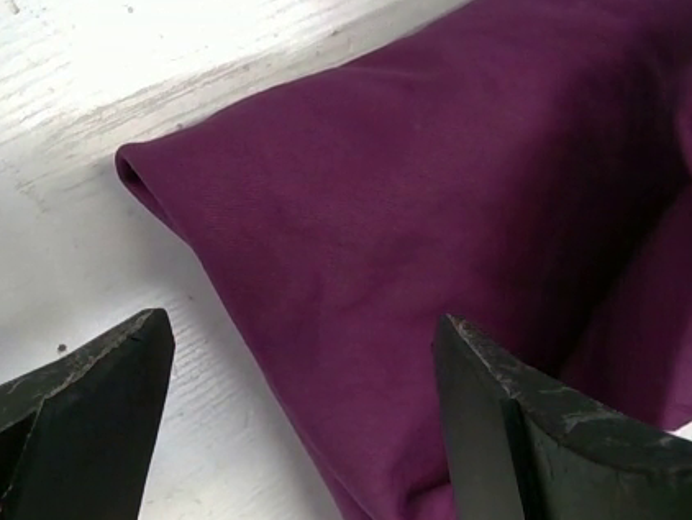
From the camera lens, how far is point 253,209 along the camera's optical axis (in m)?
0.186

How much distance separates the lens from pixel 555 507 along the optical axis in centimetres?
7.2

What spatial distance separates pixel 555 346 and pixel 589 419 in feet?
0.562

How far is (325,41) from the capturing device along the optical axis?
9.63 inches

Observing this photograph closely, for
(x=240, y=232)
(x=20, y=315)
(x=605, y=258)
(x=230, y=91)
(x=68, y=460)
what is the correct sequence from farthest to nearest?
(x=605, y=258) → (x=230, y=91) → (x=20, y=315) → (x=240, y=232) → (x=68, y=460)

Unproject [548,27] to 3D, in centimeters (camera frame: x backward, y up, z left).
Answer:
(-23.7, 8.5, -7.4)

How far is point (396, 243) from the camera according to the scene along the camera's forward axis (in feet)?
0.681

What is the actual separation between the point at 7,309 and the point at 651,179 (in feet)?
0.792

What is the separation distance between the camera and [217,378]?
0.242 metres

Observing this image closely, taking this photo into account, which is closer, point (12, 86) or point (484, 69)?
point (12, 86)

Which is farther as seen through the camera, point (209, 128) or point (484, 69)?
point (484, 69)

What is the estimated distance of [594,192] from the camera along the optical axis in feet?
0.804

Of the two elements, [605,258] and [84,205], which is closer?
[84,205]

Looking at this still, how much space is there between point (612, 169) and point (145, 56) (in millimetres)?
176

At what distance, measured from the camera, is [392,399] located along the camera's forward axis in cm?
20.8

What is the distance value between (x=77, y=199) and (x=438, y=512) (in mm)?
161

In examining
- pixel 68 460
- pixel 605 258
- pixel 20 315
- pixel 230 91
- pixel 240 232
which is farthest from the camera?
pixel 605 258

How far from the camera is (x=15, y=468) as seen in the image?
0.249 feet

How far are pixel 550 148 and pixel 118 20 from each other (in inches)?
6.08

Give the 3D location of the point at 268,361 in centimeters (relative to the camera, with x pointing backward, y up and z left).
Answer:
(-19.2, -3.0, 2.3)

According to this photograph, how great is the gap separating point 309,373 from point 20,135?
0.119 meters

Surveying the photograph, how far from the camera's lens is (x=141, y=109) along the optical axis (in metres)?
0.217

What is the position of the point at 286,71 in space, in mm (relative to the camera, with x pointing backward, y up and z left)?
(-239, 70, 23)
